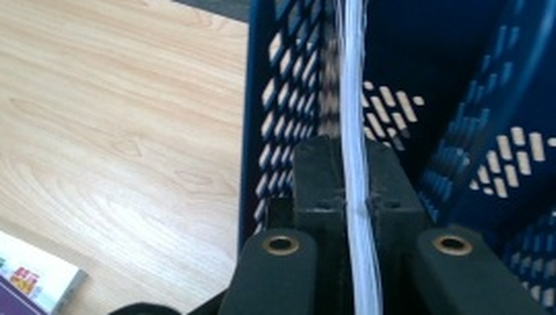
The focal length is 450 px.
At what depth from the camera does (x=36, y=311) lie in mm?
325

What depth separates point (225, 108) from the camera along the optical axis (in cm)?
43.8

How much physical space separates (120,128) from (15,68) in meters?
0.14

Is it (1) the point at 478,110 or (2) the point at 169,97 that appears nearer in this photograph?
(1) the point at 478,110

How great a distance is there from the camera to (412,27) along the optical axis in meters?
0.23

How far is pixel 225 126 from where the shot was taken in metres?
0.43

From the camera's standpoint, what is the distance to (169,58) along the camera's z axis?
1.545 ft

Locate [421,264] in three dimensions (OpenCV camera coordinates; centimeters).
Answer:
(2.3, 1.7, 7.1)

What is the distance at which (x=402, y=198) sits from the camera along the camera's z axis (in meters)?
0.09

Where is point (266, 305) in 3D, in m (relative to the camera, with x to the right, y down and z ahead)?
(-0.001, 0.020, 0.061)

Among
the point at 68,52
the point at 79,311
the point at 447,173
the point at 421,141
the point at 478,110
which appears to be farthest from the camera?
the point at 68,52

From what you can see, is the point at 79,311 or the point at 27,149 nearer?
the point at 79,311

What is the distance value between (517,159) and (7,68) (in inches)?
19.04

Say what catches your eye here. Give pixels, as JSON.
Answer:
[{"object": "magazine", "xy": [357, 21]}]

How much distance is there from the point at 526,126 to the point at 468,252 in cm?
21.9

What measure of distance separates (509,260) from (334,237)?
291 millimetres

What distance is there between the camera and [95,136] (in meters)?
0.43

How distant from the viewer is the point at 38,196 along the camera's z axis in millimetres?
401
